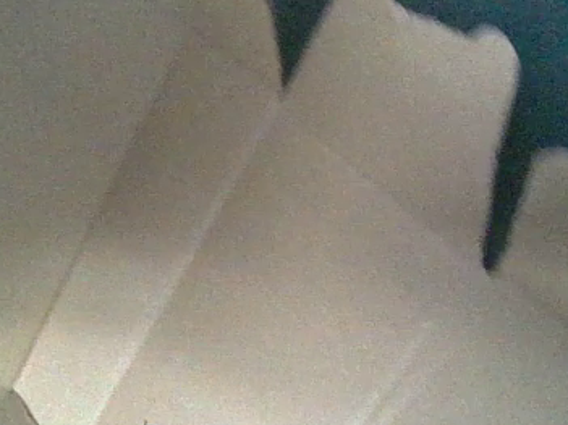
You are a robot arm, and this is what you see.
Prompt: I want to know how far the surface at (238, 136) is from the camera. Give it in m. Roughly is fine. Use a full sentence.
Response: The depth of the surface at (238, 136) is 0.22 m.

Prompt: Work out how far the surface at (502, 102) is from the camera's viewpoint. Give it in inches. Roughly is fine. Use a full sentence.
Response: The surface at (502, 102) has a depth from the camera of 6 in.

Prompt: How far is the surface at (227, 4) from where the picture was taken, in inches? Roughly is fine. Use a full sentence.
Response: Seen from the camera, the surface at (227, 4) lies at a depth of 8 in.

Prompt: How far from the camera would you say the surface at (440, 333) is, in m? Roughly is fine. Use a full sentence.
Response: From where the picture was taken, the surface at (440, 333) is about 0.15 m away.

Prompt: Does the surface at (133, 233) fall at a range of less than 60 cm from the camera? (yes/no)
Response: Yes

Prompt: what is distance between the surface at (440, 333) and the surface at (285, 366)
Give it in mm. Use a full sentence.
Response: From the surface at (440, 333) to the surface at (285, 366) it is 52 mm.

